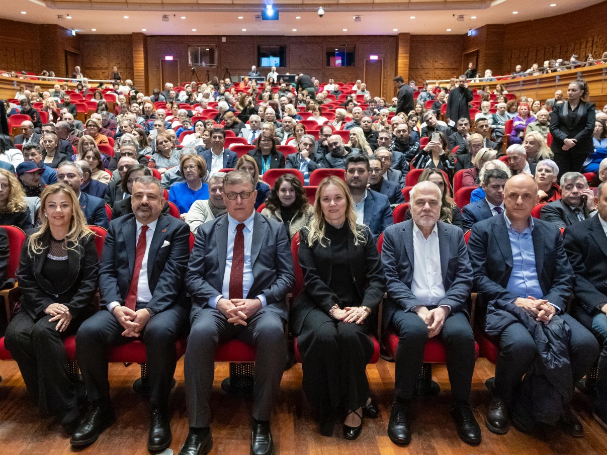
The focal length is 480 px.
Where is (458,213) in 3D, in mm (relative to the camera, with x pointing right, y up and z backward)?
(847, 76, -2676)

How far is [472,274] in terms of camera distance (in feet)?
7.06

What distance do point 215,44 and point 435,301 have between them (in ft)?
48.5

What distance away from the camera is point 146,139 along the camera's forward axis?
5.25 m

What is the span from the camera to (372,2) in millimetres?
11712

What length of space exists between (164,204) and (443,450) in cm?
162

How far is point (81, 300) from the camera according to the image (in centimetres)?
199

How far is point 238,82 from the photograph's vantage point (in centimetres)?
1346

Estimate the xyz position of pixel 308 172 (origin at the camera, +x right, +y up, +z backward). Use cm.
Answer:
(4, 48, -416)

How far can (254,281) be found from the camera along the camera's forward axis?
2.06 meters

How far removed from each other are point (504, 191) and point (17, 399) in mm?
2462

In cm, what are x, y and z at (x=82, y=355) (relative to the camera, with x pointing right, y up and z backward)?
(-87, -51, -184)

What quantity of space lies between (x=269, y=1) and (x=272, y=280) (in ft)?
36.8

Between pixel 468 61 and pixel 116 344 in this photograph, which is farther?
pixel 468 61

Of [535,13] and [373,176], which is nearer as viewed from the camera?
[373,176]

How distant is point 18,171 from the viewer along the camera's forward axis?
302cm

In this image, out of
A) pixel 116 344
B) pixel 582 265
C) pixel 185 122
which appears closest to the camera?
pixel 116 344

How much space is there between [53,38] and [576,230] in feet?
48.6

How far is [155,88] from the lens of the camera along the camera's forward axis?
1484 centimetres

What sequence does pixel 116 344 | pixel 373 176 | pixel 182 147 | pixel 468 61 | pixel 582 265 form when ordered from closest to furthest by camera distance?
pixel 116 344 → pixel 582 265 → pixel 373 176 → pixel 182 147 → pixel 468 61

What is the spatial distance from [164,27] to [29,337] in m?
13.8

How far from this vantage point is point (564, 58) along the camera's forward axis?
12.9 m
